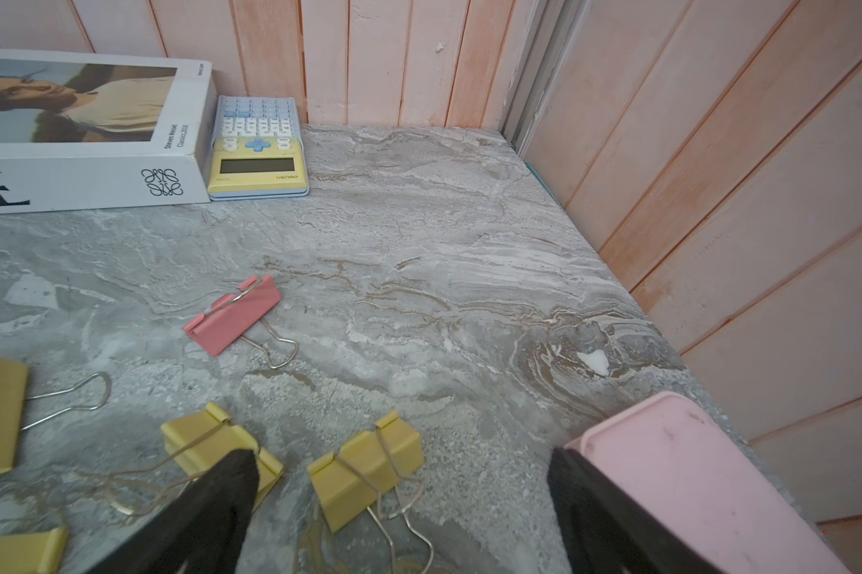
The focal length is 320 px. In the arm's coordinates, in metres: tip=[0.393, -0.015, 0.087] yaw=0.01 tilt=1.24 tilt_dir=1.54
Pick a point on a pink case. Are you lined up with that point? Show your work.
Pink case: at (686, 477)
Where the gripper would land, going straight down: (388, 521)
Error right in the picture: about 0.140 m
Error up in the picture: about 0.016 m
Picture right, in the arm's axes = (cos(yaw), sin(yaw)) = (cos(0.01), sin(0.01)) = (1.000, 0.010)
Picture up, in the arm's axes = (-sin(yaw), cos(yaw)) = (-0.010, 1.000)
Move = error right * picture right + error up * picture up = 0.140 * (1.000, 0.010) + 0.016 * (-0.010, 1.000) = (0.140, 0.017) m
Target = tip + move = (0.393, -0.015) + (0.140, 0.017) = (0.533, 0.002) m
Distance to move = sqrt(0.140^2 + 0.017^2) = 0.141 m
Lined up (within 0.02 m)? 0.141 >= 0.02, so no
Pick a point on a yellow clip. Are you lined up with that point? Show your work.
Yellow clip: at (366, 466)
Where the gripper would land, going straight down: (388, 521)
Error right in the picture: about -0.012 m
Error up in the picture: about 0.016 m
Picture right, in the arm's axes = (cos(yaw), sin(yaw)) = (cos(0.01), sin(0.01)) = (1.000, 0.010)
Picture up, in the arm's axes = (-sin(yaw), cos(yaw)) = (-0.010, 1.000)
Move = error right * picture right + error up * picture up = -0.012 * (1.000, 0.010) + 0.016 * (-0.010, 1.000) = (-0.012, 0.016) m
Target = tip + move = (0.393, -0.015) + (-0.012, 0.016) = (0.381, 0.001) m
Distance to move = sqrt((-0.012)^2 + 0.016^2) = 0.02000 m
Lined up (within 0.02 m)? 0.02000 >= 0.02, so no
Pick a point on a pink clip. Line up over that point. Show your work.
Pink clip: at (234, 320)
Where the gripper would land, going straight down: (388, 521)
Error right in the picture: about -0.097 m
Error up in the picture: about 0.088 m
Picture right, in the arm's axes = (cos(yaw), sin(yaw)) = (cos(0.01), sin(0.01)) = (1.000, 0.010)
Picture up, in the arm's axes = (-sin(yaw), cos(yaw)) = (-0.010, 1.000)
Move = error right * picture right + error up * picture up = -0.097 * (1.000, 0.010) + 0.088 * (-0.010, 1.000) = (-0.098, 0.087) m
Target = tip + move = (0.393, -0.015) + (-0.098, 0.087) = (0.295, 0.072) m
Distance to move = sqrt((-0.098)^2 + 0.087^2) = 0.131 m
Lined up already (within 0.02 m)? 0.131 >= 0.02, so no
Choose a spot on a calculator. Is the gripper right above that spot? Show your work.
Calculator: at (257, 147)
Where the gripper would land, going straight down: (388, 521)
Error right in the picture: about -0.135 m
Error up in the picture: about 0.261 m
Picture right, in the arm's axes = (cos(yaw), sin(yaw)) = (cos(0.01), sin(0.01)) = (1.000, 0.010)
Picture up, in the arm's axes = (-sin(yaw), cos(yaw)) = (-0.010, 1.000)
Move = error right * picture right + error up * picture up = -0.135 * (1.000, 0.010) + 0.261 * (-0.010, 1.000) = (-0.138, 0.260) m
Target = tip + move = (0.393, -0.015) + (-0.138, 0.260) = (0.255, 0.245) m
Distance to move = sqrt((-0.138)^2 + 0.260^2) = 0.294 m
Lined up (within 0.02 m)? 0.294 >= 0.02, so no
